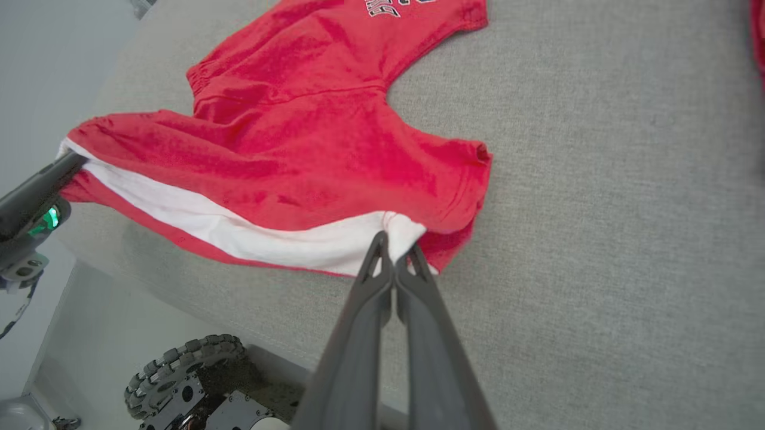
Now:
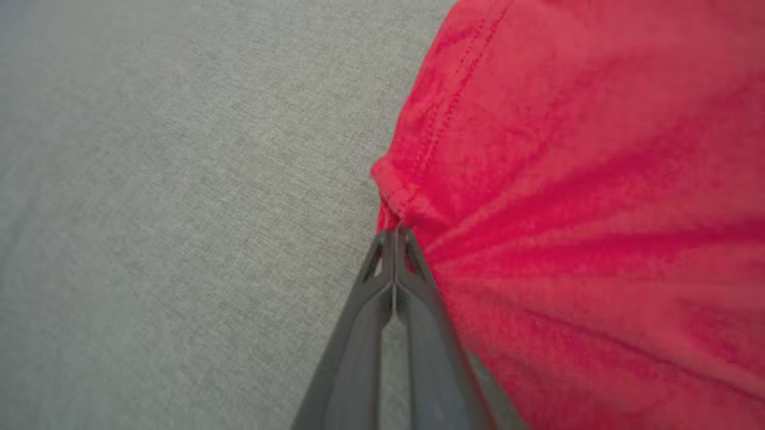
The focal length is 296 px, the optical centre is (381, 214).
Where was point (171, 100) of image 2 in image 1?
[179, 84]
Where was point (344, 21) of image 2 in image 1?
[252, 15]
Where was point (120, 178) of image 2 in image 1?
hidden
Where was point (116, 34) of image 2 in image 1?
[142, 68]
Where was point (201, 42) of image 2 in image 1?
[186, 53]
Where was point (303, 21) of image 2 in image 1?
[233, 23]
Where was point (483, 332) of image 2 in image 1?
[314, 110]
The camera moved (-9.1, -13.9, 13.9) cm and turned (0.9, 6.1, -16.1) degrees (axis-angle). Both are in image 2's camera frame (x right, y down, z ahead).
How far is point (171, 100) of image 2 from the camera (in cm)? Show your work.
Match in image 1: (179, 84)
Lens distortion: small
Corrected for the turn = (179, 84) rotated by (-0.9, -6.1, 16.1) degrees = (180, 21)
Parallax in y = 21 − 100 = -79 px
Pixels from centre = 21 − 214 = -193 px
Depth = (focal length × move down − pixels from centre × move ahead) / parallax = (296 × (-13.9) − (-193) × 13.9) / (-79) = (-4114.4 − (-2682.7)) / (-79) = -1431.7 / (-79) = 18.1 cm
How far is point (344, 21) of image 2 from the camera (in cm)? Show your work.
Match in image 1: (252, 15)
Lens distortion: small
Corrected for the turn = (252, 15) rotated by (-0.9, -6.1, 16.1) degrees = (278, -20)
Parallax in x = 278 − 344 = -66 px
Pixels from centre = 278 − 381 = -103 px
Depth = (focal length × move right − pixels from centre × move ahead) / parallax = (296 × (-9.1) − (-103) × 13.9) / (-66) = (-2693.6 − (-1431.7)) / (-66) = -1261.9 / (-66) = 19.1 cm
